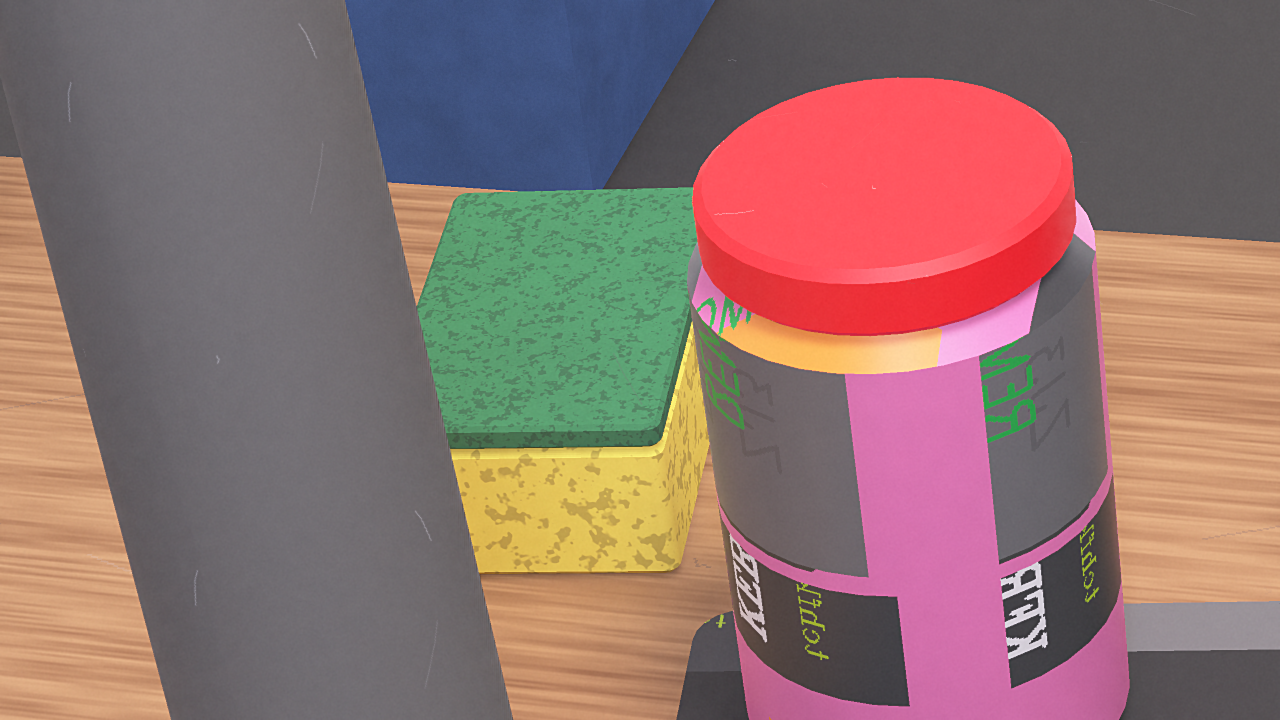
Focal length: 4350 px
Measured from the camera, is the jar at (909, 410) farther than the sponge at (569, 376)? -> No.
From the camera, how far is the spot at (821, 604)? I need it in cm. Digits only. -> 84.8
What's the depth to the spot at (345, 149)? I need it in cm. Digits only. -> 56.0
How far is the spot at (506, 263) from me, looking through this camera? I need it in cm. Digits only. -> 99.5
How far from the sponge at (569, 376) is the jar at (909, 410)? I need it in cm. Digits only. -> 15.3
